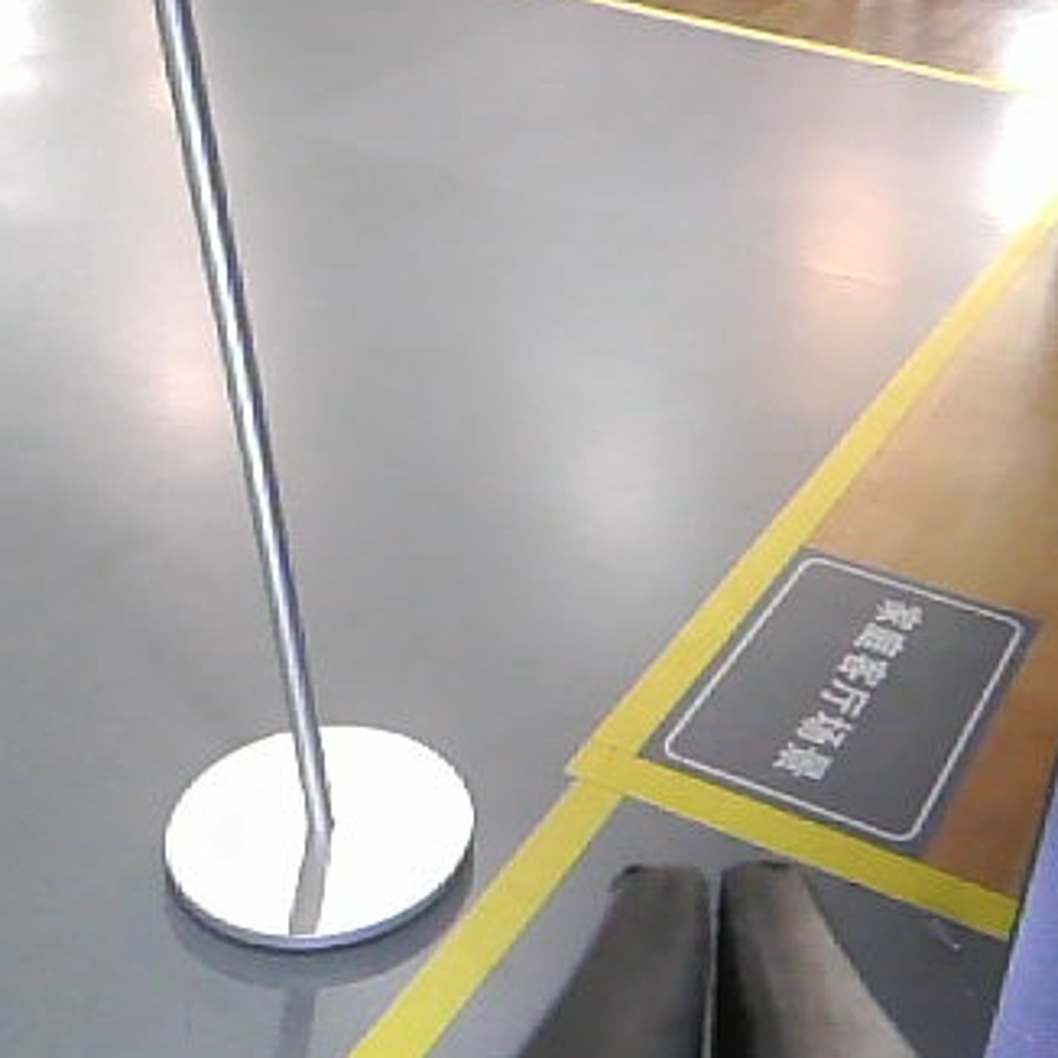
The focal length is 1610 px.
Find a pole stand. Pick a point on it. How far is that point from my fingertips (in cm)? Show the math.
Where the fingertips would meet: at (717, 981), depth ≈ 12.0 cm
Pole stand: at (261, 877), depth ≈ 144.3 cm
Forward = object depth − fingertip depth = 144.3 − 12.0 = 132.3 cm
Right of the fingertips ≈ -40.6 cm
Down from the fingertips ≈ 23.6 cm
Distance = √(forward² + right² + down²) = √(132.3² + (-40.6)² + 23.6²) = 140.4 cm
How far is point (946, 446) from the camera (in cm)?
223.5
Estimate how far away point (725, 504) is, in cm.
207.6
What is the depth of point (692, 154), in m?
3.176
